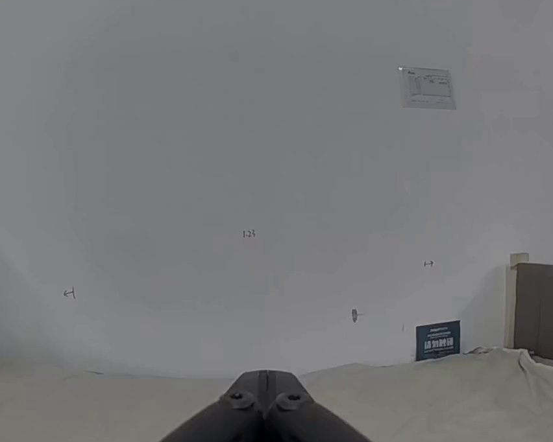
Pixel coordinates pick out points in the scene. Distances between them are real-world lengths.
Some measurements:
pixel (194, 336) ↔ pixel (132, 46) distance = 1.07 m
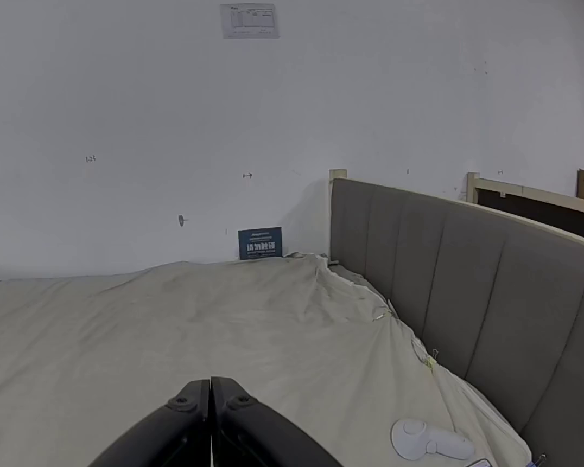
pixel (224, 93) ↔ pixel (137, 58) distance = 0.37 m
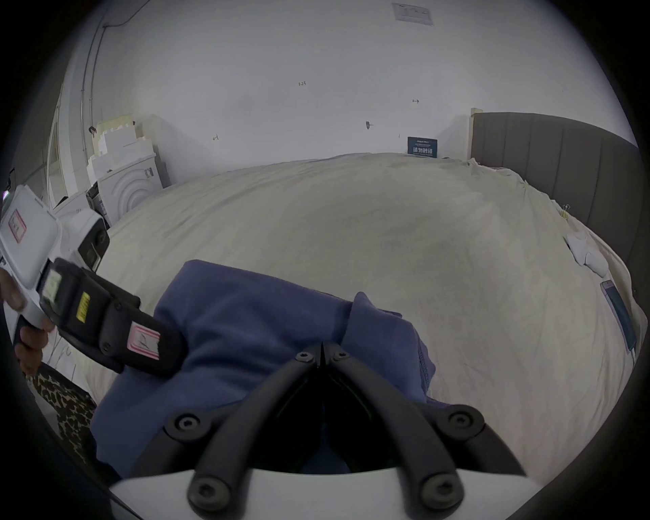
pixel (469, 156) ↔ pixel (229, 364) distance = 1.28 m
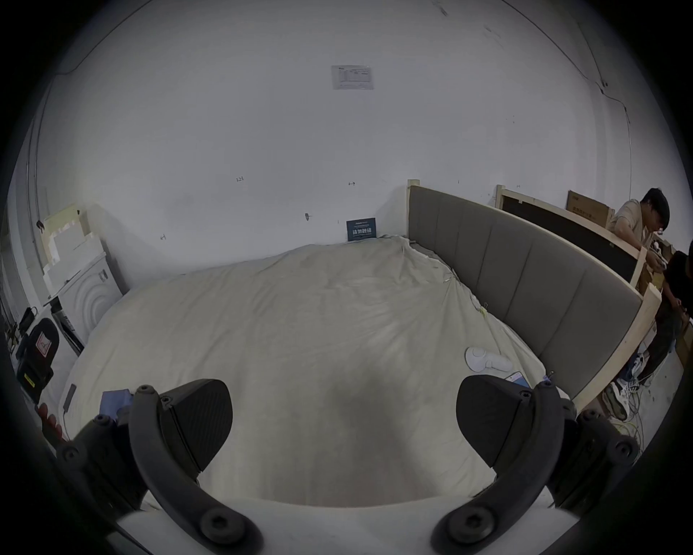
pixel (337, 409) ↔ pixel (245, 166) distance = 1.16 m
